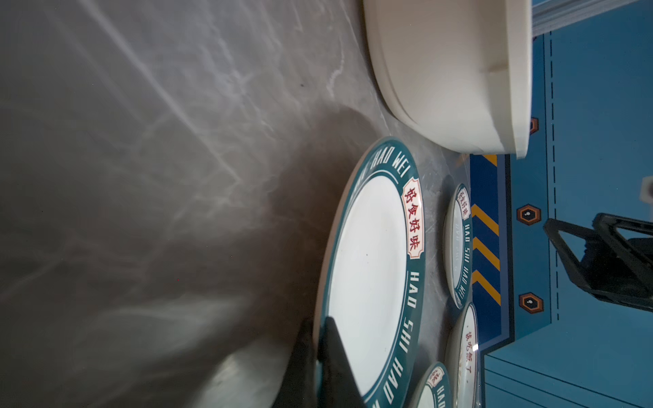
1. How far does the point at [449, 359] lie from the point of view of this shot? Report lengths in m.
0.323 meters
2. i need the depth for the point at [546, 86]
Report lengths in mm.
521 millimeters
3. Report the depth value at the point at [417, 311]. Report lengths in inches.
8.1 inches
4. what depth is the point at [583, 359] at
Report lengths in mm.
495 millimeters
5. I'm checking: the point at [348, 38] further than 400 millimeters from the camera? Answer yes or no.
No
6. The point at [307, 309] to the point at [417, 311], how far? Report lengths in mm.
132 millimeters
